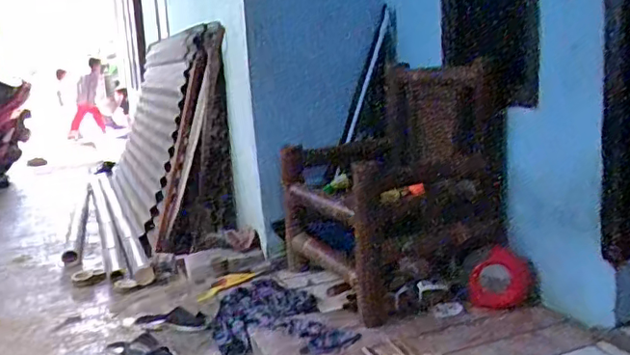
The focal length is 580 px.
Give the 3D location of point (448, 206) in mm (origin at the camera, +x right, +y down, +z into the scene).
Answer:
(408, 90, 1762)

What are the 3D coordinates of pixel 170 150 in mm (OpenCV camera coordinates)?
(-639, -117, 2553)

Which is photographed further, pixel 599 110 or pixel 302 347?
pixel 302 347

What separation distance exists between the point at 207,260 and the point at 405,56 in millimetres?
1034

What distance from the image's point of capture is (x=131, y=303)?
1.998m

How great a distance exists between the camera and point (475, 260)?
1719mm

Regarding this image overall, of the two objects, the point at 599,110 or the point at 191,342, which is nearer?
the point at 599,110

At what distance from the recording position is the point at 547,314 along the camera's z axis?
1.635 metres

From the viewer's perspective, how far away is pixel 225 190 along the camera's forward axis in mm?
2429

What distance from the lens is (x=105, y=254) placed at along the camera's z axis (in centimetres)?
241.4

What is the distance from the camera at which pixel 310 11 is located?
78.68 inches

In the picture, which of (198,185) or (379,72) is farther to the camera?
(198,185)

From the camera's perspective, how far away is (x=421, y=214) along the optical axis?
1.751 meters

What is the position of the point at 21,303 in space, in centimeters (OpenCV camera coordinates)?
(-101.9, 43.7, 200.1)

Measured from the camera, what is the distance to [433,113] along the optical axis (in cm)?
193.2

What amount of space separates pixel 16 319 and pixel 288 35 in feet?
4.297

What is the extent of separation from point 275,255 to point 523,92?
100.3cm

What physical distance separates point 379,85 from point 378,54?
11.2cm

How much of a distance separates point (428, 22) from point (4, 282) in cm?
184.8

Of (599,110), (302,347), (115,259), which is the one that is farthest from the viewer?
(115,259)

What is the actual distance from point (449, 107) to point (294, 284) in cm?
80.0

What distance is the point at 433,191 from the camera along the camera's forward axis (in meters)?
1.826

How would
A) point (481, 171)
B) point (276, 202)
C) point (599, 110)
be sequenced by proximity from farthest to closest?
point (276, 202) → point (481, 171) → point (599, 110)
